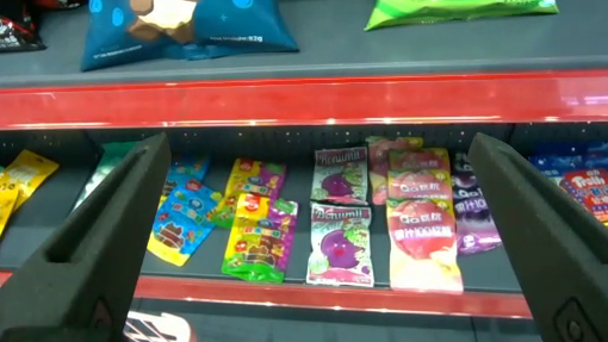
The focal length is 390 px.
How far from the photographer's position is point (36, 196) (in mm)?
925

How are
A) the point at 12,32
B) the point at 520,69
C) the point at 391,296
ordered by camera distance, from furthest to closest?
the point at 391,296 > the point at 12,32 > the point at 520,69

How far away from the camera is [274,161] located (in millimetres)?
807

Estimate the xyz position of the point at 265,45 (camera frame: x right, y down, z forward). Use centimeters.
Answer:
(-3.4, -11.1, 34.6)

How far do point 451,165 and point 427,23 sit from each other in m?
0.433

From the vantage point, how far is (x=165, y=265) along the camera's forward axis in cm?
68.6

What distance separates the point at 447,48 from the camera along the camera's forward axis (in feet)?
1.110

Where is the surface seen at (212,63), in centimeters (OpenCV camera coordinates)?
(-8.3, -9.9, 35.8)

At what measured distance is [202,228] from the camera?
719 mm

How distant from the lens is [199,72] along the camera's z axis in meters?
0.345

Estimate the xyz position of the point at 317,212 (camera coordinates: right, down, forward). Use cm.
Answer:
(2.5, 7.4, 71.6)

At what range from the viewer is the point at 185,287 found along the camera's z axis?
669 mm

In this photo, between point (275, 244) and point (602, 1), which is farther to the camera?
point (275, 244)

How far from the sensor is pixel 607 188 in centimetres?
67.9

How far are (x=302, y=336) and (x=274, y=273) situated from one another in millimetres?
324

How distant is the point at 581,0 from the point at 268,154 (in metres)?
0.566

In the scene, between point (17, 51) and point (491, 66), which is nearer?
point (491, 66)

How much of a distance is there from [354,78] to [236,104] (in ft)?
0.341

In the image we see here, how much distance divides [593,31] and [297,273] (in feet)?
1.625

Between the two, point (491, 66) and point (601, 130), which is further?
point (601, 130)

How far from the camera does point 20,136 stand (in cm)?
95.3

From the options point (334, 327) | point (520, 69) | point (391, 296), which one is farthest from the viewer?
point (334, 327)

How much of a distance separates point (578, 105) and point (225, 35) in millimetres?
292
